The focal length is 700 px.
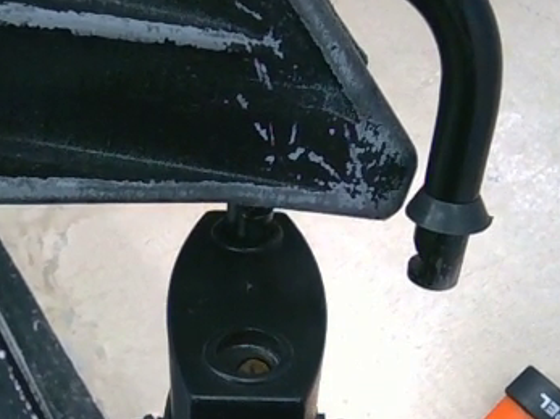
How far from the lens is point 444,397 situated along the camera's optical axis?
1.040ft

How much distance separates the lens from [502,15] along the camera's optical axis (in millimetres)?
395

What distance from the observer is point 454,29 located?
0.103 meters

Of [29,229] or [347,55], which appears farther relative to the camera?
[29,229]

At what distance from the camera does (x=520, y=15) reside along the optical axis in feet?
1.284

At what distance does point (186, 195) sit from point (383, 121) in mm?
31

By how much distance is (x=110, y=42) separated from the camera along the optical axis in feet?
0.306

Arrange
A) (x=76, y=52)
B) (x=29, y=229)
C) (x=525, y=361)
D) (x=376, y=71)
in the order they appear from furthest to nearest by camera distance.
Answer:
(x=29, y=229) > (x=376, y=71) > (x=525, y=361) > (x=76, y=52)

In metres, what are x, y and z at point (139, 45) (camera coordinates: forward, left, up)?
(0.094, 0.019, 0.021)

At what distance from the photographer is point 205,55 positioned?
9.7 centimetres

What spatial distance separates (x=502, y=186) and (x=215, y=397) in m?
0.284

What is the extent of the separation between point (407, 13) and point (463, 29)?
33.2 cm

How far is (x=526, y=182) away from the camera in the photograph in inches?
13.71

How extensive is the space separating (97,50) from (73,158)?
15 mm

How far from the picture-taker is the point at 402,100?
1.296ft

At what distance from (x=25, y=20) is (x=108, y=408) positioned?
32.5cm

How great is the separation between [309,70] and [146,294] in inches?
12.62

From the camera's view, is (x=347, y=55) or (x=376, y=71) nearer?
(x=347, y=55)

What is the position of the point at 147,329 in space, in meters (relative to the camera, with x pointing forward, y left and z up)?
(0.391, 0.075, -0.068)

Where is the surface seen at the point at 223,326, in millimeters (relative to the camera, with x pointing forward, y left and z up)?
(106, 9, -18)

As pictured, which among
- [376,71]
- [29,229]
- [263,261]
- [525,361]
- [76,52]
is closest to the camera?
[76,52]

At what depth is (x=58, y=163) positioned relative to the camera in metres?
0.096
